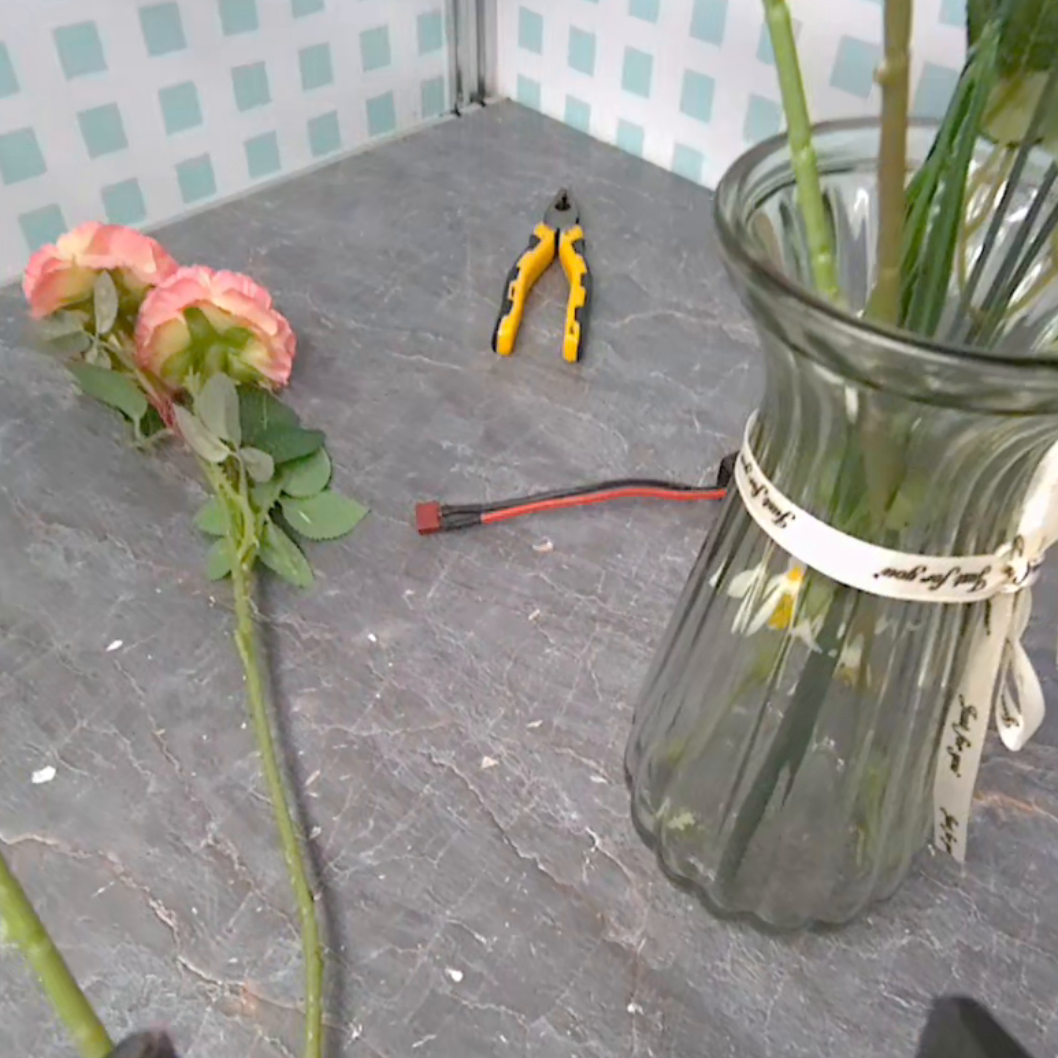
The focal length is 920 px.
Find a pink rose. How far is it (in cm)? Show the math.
Position in the image: (212, 326)
Endpoints: (136, 329), (290, 329)
Size in pixels = 290 - 136 = 154 px
Real size ~ 7.6 cm
Distance = focal length * real size / size in pixels = 920 * 7.6 / 154 = 45.4 cm
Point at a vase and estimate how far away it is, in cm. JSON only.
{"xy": [805, 675], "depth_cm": 24.4}
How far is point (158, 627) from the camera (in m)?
0.40
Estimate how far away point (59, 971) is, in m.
0.26
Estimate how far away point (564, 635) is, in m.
0.40
